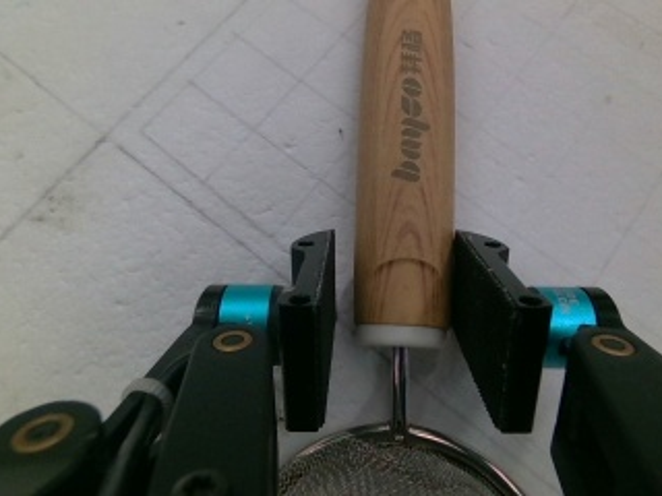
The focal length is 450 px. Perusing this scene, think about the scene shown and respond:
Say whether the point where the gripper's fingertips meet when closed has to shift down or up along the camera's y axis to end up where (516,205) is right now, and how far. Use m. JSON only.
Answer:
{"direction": "up", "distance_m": 0.019}

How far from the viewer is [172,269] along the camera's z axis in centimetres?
11.7

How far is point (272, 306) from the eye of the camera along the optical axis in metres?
0.080

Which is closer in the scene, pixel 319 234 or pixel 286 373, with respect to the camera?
pixel 286 373

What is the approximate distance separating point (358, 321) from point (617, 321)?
2.03 inches

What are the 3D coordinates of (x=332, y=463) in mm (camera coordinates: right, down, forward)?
(0, 49, 102)

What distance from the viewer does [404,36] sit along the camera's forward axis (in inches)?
4.43

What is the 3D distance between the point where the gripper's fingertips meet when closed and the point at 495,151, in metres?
0.047

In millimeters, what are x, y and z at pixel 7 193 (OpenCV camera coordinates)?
(-87, -15, 124)

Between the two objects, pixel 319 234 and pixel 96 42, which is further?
pixel 96 42

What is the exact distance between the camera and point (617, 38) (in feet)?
0.426

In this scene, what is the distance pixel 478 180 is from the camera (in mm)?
120

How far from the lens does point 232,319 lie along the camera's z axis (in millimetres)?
79

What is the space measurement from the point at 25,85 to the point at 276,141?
2.93 inches

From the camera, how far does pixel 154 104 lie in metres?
0.129

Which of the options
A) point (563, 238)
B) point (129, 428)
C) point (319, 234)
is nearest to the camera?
point (129, 428)

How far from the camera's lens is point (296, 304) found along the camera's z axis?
7.2cm

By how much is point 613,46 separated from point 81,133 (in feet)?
0.512

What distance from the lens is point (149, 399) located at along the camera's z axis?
66mm

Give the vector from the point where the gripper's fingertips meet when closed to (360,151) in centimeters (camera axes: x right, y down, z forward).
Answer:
(-0.7, -3.2, 0.0)

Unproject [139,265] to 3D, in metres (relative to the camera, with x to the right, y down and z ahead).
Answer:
(-0.049, 0.005, 0.117)

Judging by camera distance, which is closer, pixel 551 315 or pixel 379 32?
pixel 551 315

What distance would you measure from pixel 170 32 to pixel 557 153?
11.7cm

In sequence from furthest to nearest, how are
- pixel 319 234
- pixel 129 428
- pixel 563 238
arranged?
pixel 563 238
pixel 319 234
pixel 129 428

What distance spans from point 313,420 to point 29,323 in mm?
82

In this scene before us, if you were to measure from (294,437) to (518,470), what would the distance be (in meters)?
0.053

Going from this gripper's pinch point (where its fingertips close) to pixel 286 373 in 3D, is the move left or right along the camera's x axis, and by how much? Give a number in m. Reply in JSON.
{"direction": "left", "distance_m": 0.022}
